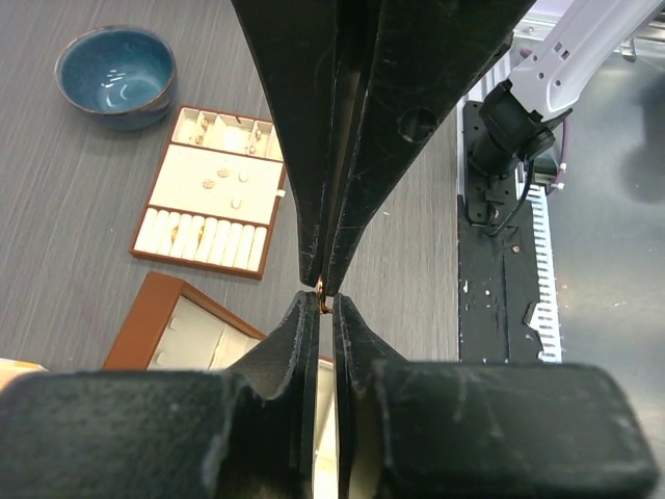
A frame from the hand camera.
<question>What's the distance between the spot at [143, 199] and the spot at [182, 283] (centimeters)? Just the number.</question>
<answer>30.3</answer>
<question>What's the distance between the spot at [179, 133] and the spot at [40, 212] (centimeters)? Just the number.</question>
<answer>19.4</answer>
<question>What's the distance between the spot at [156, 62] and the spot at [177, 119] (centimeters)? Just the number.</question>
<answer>8.5</answer>
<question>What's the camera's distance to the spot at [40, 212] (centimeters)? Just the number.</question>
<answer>49.4</answer>
